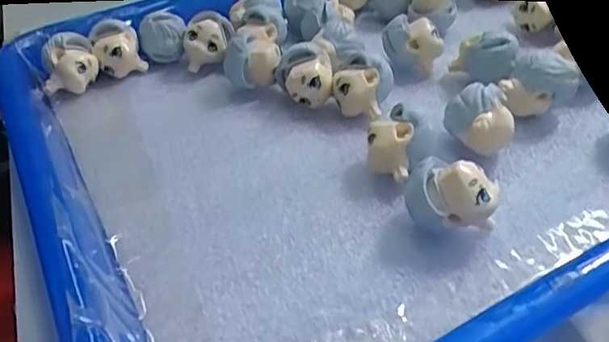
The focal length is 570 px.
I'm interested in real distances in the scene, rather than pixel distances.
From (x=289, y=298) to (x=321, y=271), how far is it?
0.045 ft

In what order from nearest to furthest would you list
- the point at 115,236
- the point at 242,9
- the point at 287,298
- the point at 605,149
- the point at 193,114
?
the point at 287,298
the point at 115,236
the point at 605,149
the point at 193,114
the point at 242,9

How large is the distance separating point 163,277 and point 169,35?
5.37 inches

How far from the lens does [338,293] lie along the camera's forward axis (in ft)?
0.552

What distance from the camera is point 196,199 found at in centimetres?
19.8

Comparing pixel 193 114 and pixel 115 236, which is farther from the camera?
pixel 193 114

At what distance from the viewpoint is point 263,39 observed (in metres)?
0.264

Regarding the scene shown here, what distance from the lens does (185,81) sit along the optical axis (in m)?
0.272

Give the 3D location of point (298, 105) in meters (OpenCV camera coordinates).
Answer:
(-0.003, -0.028, 0.242)

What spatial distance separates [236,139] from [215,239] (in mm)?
55

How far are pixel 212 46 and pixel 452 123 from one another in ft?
0.391

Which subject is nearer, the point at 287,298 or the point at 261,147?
the point at 287,298

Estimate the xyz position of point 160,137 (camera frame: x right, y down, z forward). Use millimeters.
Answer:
(-58, -13, 227)

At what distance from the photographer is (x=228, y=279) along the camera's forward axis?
17.3cm

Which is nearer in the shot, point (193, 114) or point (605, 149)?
point (605, 149)

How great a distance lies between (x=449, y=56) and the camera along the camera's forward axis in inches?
10.44

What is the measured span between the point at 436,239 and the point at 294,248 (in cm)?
4.5

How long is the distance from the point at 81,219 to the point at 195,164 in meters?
0.049

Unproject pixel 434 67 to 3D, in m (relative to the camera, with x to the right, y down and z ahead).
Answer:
(0.060, -0.048, 0.263)

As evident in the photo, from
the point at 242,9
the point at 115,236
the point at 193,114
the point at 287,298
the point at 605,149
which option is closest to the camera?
the point at 287,298

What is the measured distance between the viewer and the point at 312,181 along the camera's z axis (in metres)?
0.207

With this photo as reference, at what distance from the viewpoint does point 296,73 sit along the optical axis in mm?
237

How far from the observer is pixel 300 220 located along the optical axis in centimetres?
19.1
